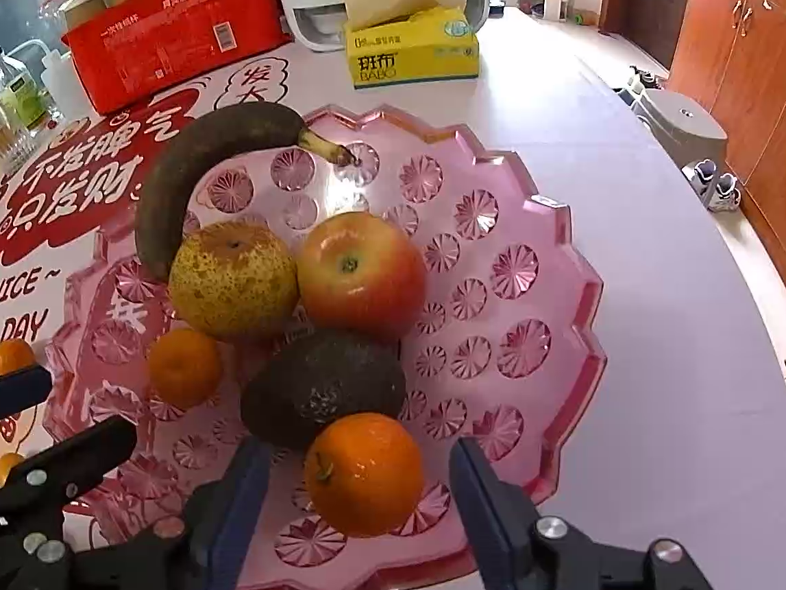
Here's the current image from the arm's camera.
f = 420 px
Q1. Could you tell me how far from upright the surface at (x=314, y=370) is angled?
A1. 77 deg

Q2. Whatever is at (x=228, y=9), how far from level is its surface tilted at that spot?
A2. 86 deg

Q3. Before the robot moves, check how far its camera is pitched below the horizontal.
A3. 56 deg

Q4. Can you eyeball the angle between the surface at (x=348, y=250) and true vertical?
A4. 66 deg

